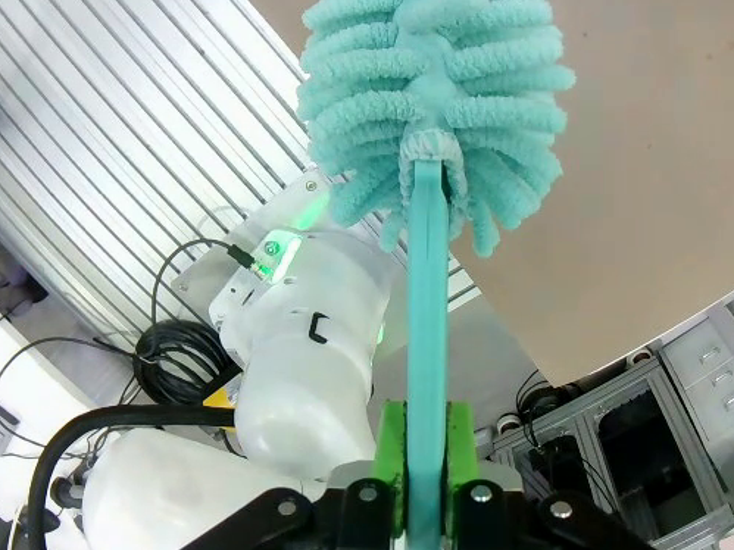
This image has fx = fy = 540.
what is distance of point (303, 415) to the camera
About 34.7 cm.

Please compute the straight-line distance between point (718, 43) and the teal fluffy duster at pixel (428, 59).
About 32.5 cm.

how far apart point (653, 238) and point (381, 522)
About 38.1 cm.

